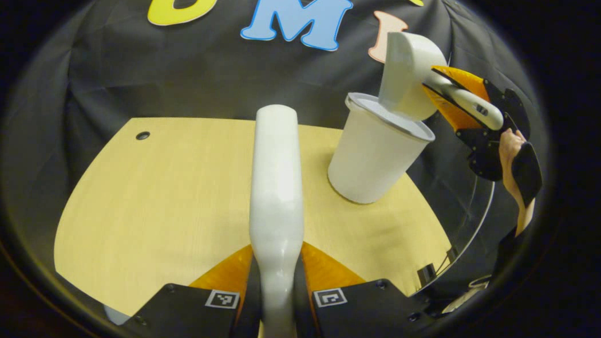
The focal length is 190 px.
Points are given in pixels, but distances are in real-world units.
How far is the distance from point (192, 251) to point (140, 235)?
0.374 ft

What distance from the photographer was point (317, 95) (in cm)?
58.3

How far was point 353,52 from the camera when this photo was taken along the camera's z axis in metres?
0.463

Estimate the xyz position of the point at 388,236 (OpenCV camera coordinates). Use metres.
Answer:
(0.212, 0.179, 0.368)

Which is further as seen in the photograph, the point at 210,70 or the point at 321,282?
the point at 210,70

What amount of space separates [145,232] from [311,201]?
35.1 centimetres

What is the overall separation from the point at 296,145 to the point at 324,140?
0.503 metres

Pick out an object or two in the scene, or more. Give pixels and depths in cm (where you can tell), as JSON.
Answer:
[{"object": "white garbage bin", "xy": [375, 152], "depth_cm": 32.8}, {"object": "wooden desktop", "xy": [166, 197], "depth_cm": 29.9}, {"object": "white broom", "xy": [275, 180], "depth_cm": 11.5}, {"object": "white dustpan", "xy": [408, 80]}]

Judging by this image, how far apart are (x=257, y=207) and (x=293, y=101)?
1.830 feet

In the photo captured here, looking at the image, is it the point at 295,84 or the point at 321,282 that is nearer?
the point at 321,282

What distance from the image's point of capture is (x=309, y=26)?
38.8 centimetres

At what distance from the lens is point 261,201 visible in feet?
0.360

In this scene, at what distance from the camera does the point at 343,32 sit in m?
0.406

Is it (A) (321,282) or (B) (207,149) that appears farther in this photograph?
(B) (207,149)

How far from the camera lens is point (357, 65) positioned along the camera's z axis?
0.496 m

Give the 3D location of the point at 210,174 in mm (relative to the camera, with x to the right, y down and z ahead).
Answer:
(-205, 16, 383)

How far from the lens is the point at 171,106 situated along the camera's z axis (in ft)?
1.577

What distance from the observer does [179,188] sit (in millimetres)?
328
